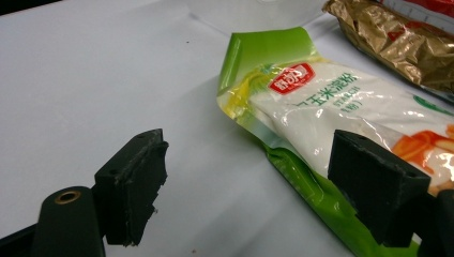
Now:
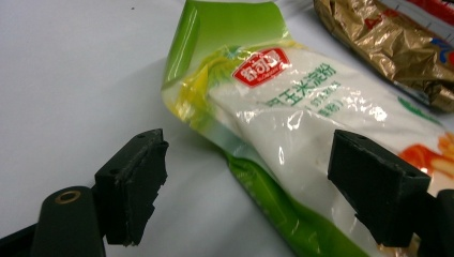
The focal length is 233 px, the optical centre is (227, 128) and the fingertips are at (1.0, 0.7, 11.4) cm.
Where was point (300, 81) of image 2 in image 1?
[324, 88]
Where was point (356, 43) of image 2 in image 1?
[380, 54]
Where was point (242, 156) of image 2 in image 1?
[277, 146]
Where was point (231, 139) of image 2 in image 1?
[268, 134]
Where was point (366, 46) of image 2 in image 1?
[390, 56]
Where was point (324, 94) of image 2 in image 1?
[345, 97]
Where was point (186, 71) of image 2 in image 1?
[233, 83]
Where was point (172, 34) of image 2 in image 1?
[223, 58]
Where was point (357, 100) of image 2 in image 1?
[374, 99]
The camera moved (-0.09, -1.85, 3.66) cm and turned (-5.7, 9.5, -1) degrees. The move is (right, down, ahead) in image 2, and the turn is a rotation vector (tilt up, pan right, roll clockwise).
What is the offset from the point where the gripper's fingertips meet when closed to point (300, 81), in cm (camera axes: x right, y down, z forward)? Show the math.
In image 1: (324, 88)
Lens distortion: small
Without the rotation = (324, 88) rotated by (5.7, -9.5, 1) degrees = (284, 68)
Parallax in x = 284 - 300 = -16 px
Pixels from centre = 284 - 227 = 57 px
Depth = (focal length · move right - pixels from centre · move ahead) / parallax = (233 · (-0.09) - 57 · 3.66) / (-16) = (-20.97 - 208.62) / (-16) = -229.59 / (-16) = 14.3 cm
Right of the camera = (x - centre x) · depth / focal length = (300 - 227) · 14.3 / 233 = 4.5 cm
Down from the camera = (y - centre y) · depth / focal length = (81 - 128) · 14.3 / 233 = -2.9 cm
From the fingertips = (right, down, depth) - fingertips = (4.5, -2.9, 14.3) - (1.0, 0.7, 11.4) = (3.5, -3.6, 2.9) cm
Between the fingers? no
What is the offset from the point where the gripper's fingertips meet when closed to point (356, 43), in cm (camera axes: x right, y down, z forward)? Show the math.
In image 1: (380, 54)
Lens distortion: small
Without the rotation = (380, 54) rotated by (5.7, -9.5, 1) degrees = (335, 38)
Parallax in x = 335 - 356 = -21 px
Pixels from centre = 335 - 227 = 108 px
Depth = (focal length · move right - pixels from centre · move ahead) / parallax = (233 · (-0.09) - 108 · 3.66) / (-21) = (-20.97 - 395.28) / (-21) = -416.25 / (-21) = 19.8 cm
Right of the camera ≈ 11.1 cm
Down from the camera ≈ -7.3 cm
From the fingertips = (right, down, depth) - fingertips = (11.1, -7.3, 19.8) - (1.0, 0.7, 11.4) = (10.1, -8.0, 8.4) cm
Between the fingers? no
